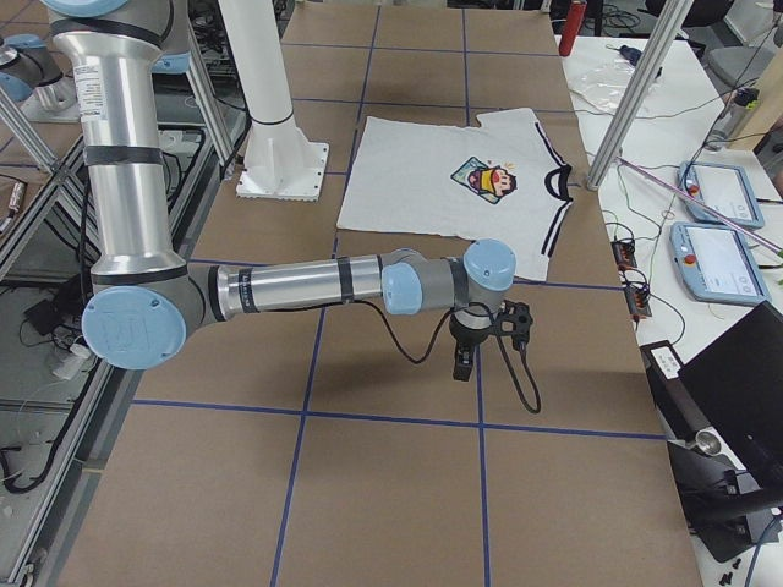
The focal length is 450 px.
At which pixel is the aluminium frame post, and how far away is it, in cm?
(669, 21), 101.6 cm
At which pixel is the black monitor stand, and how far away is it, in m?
(729, 508), 0.878 m
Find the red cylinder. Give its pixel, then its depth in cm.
(575, 18), 197.8 cm
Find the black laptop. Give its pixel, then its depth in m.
(734, 384), 0.877 m
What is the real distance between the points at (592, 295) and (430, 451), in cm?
61.2
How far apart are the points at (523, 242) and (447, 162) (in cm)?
40.4
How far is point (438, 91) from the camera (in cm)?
175.9
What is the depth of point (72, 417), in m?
1.74
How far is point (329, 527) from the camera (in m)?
0.89
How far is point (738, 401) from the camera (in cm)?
88.0
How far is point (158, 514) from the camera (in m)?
0.91
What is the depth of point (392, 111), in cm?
167.8
